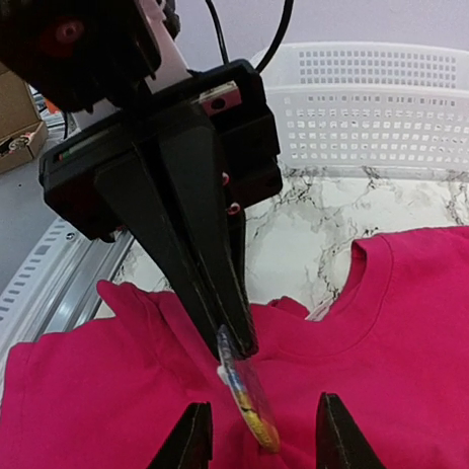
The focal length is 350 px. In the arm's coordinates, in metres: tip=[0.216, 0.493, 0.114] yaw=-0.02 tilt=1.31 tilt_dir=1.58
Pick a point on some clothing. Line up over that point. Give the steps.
Clothing: pixel (447, 344)
Spot straight below the gripper: (254, 418)
Error right in the image ≈ 0.120 m
Error up in the image ≈ 0.068 m
Image right, in the arm's axes = (cos(yaw), sin(yaw)) = (cos(-0.02), sin(-0.02)) = (1.000, -0.020)
Image up, in the arm's axes = (-sin(yaw), cos(yaw)) = (0.020, 1.000)
Move = error right × image right + error up × image up = 0.120 × (1.000, -0.020) + 0.068 × (0.020, 1.000) = (0.121, 0.066) m
New position = tip + move = (0.216, 0.493) + (0.121, 0.066) = (0.337, 0.559) m
Distance to move = √(0.121² + 0.066²) = 0.138 m
Lined up before moving (within 0.02 m)? 0.138 ≥ 0.02, so no
